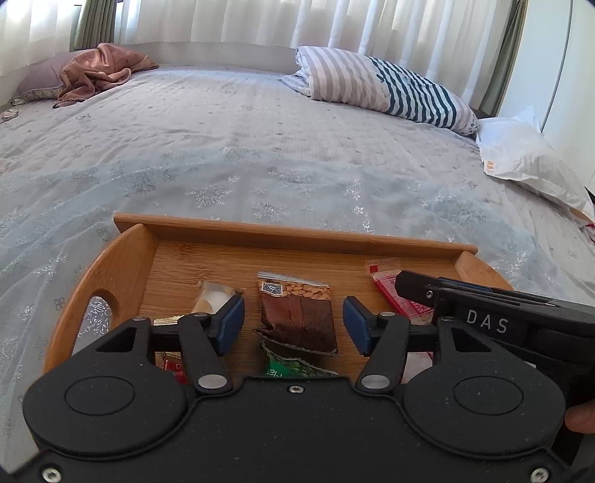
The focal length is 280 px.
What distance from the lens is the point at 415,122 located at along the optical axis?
3.241 feet

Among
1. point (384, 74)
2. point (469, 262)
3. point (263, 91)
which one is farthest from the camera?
point (384, 74)

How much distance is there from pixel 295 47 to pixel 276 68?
0.146 metres

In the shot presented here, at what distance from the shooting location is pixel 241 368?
0.148 metres

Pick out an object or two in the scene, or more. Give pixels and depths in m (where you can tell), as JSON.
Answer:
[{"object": "bedspread", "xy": [260, 148]}, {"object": "red packet", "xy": [391, 290]}, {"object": "green packet", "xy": [293, 365], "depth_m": 0.134}, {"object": "wooden tray", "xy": [123, 256], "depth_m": 0.166}, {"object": "white pillow", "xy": [521, 159], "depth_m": 0.640}, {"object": "white candy", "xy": [209, 297]}]

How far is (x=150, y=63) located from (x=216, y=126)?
0.987 m

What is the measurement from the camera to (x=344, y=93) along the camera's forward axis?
34.19 inches

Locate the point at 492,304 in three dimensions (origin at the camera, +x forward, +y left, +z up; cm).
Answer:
(9.7, -8.6, -3.1)

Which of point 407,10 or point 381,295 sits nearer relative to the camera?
point 381,295

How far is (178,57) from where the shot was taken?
43.99 inches

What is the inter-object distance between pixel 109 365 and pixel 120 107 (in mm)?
661

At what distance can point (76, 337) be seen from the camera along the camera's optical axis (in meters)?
0.107

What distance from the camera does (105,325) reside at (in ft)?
0.448

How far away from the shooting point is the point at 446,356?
2.61 inches

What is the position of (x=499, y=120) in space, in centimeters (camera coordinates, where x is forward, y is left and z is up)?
(98.2, -97.0, 54.7)

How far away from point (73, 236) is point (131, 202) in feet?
0.233

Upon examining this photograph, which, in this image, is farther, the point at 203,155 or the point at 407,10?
the point at 407,10

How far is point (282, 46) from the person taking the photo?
1.157 meters
